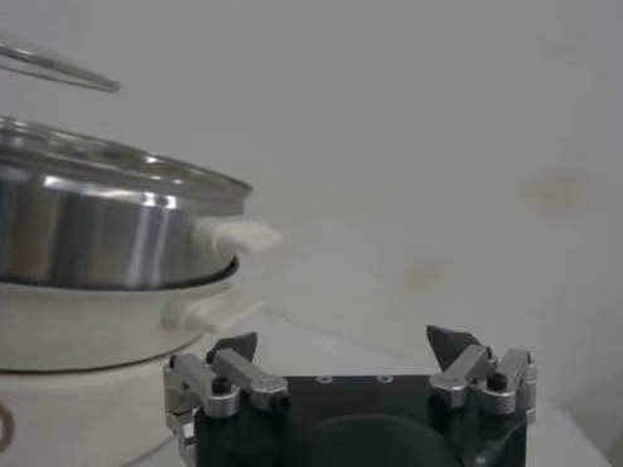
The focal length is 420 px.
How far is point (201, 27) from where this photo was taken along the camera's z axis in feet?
2.258

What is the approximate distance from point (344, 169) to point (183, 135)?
0.275 m

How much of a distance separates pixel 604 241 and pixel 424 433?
2.116ft

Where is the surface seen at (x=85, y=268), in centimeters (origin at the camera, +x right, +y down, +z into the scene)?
(-13.3, 2.1, 25.0)

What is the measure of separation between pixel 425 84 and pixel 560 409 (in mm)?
536

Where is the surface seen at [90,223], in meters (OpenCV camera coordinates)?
(-0.128, -0.005, 0.246)

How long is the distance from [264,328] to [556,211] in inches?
19.04

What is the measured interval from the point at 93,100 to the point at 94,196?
0.575 meters

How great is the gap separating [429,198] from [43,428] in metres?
0.558

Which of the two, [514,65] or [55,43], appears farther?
[55,43]

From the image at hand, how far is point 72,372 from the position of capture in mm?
264

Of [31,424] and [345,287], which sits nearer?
[31,424]

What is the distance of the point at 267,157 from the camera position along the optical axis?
689 millimetres

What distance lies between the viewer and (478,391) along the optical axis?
14.9 cm

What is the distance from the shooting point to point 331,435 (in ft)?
0.426

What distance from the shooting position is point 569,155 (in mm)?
619

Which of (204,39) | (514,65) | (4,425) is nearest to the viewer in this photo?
(4,425)

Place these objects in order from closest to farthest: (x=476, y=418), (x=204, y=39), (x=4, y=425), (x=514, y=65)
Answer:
(x=476, y=418), (x=4, y=425), (x=514, y=65), (x=204, y=39)

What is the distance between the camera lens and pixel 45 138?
461 millimetres

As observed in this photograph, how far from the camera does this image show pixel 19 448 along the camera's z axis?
0.842 feet

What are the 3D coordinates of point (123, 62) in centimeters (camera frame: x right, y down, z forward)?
(-31.4, -28.5, 71.0)

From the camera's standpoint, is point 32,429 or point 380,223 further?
point 380,223

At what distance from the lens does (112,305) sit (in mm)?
262
